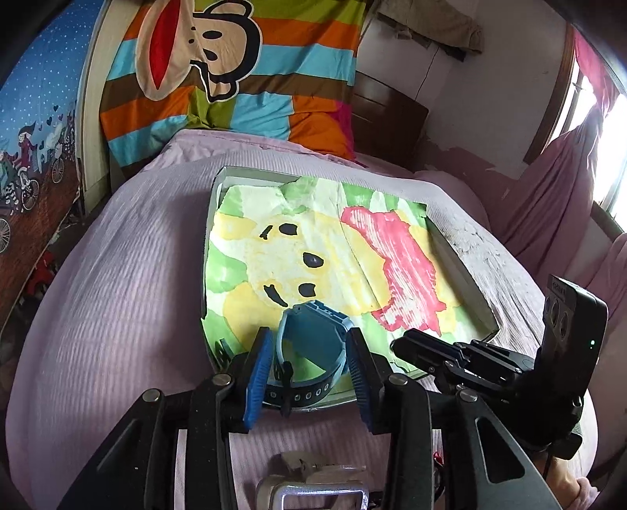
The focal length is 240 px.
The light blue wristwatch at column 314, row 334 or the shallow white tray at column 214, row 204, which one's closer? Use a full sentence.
Between the shallow white tray at column 214, row 204 and the light blue wristwatch at column 314, row 334, the one that comes first in depth is the light blue wristwatch.
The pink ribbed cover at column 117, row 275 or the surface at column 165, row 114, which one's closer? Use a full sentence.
Between the surface at column 165, row 114 and the pink ribbed cover at column 117, row 275, the one that comes first in depth is the pink ribbed cover at column 117, row 275.
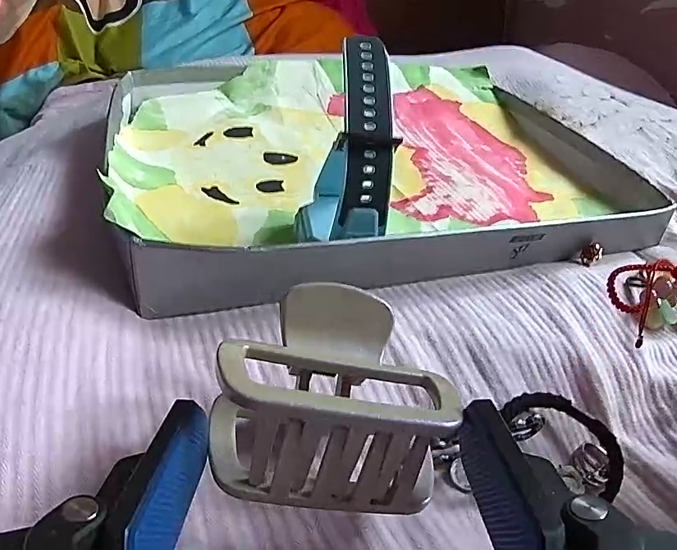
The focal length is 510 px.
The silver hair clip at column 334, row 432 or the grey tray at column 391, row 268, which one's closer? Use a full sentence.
Between the grey tray at column 391, row 268 and the silver hair clip at column 334, row 432, the one that comes first in depth is the silver hair clip.
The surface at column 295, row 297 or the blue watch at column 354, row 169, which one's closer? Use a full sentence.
Between the blue watch at column 354, row 169 and the surface at column 295, row 297, the one that comes first in depth is the surface at column 295, row 297.
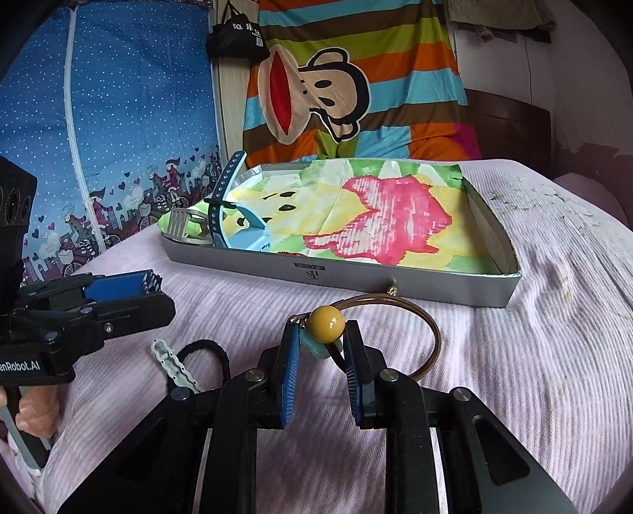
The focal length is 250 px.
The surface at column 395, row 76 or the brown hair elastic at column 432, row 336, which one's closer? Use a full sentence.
Between the brown hair elastic at column 432, row 336 and the surface at column 395, row 76, the one that comes first in depth is the brown hair elastic at column 432, row 336.
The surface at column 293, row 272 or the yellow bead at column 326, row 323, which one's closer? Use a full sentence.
Between the yellow bead at column 326, row 323 and the surface at column 293, row 272, the one that comes first in depth is the yellow bead at column 326, row 323.
